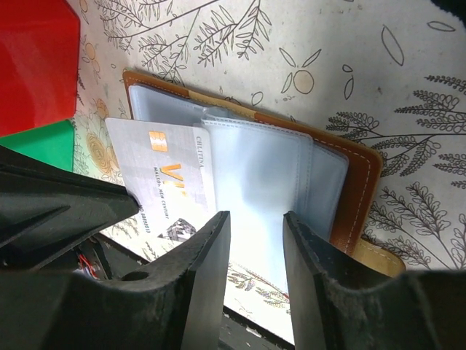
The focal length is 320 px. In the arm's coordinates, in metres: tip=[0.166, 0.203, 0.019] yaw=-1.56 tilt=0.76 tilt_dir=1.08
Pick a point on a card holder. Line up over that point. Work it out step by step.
Card holder: pixel (365, 164)
Where the gripper would land: (268, 207)
Error right in the image ≈ 0.042 m
Error up in the image ≈ 0.038 m
Image right, in the arm's axes = (cos(yaw), sin(yaw)) = (cos(-1.56), sin(-1.56)) = (0.011, -1.000)
Image up, in the arm's axes = (-sin(yaw), cos(yaw)) = (1.000, 0.011)
Move = error right * image right + error up * image up = 0.042 * (0.011, -1.000) + 0.038 * (1.000, 0.011) = (0.038, -0.042) m
New position = tip + move = (0.166, 0.203) + (0.038, -0.042) = (0.204, 0.161) m
Length of the move = sqrt(0.038^2 + (-0.042)^2) = 0.057 m
Already lined up (within 0.02 m)? 0.057 >= 0.02, so no
